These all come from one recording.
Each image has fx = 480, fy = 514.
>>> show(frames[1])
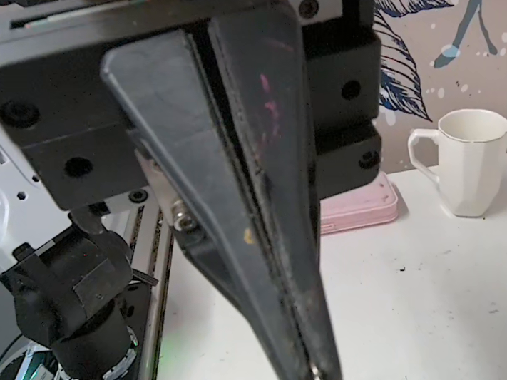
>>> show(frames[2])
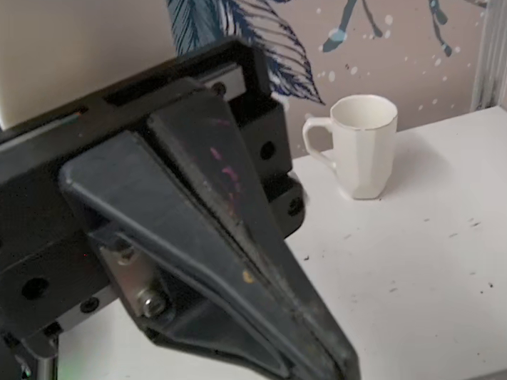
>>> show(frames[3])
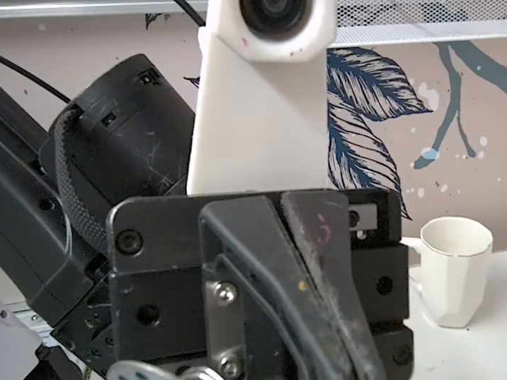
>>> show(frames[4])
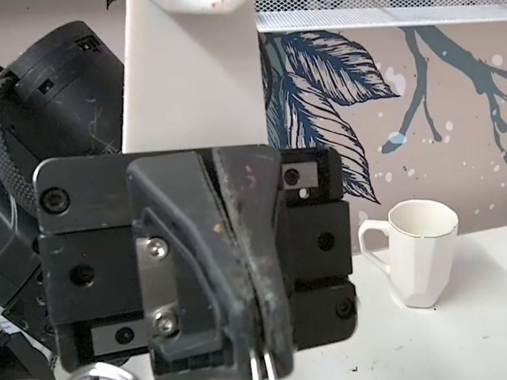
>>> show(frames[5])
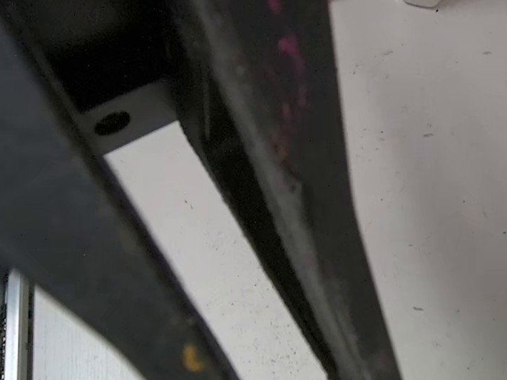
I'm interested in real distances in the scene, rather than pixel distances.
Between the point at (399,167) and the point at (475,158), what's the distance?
74 mm
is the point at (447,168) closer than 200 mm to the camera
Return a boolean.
false
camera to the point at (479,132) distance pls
432 mm
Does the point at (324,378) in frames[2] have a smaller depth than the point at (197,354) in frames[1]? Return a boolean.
true
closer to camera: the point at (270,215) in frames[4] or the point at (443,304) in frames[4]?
the point at (270,215) in frames[4]
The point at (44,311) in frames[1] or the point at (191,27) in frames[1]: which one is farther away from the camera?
the point at (44,311) in frames[1]
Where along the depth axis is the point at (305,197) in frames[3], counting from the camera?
146 mm
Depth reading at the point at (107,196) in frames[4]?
155 mm
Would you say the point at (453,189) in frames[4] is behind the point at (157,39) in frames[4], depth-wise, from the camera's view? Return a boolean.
true
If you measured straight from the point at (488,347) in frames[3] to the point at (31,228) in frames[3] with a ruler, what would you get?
488 mm
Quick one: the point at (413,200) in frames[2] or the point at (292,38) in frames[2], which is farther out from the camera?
the point at (292,38) in frames[2]
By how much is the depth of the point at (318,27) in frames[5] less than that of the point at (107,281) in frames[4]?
100 mm
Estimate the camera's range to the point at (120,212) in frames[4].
156 mm
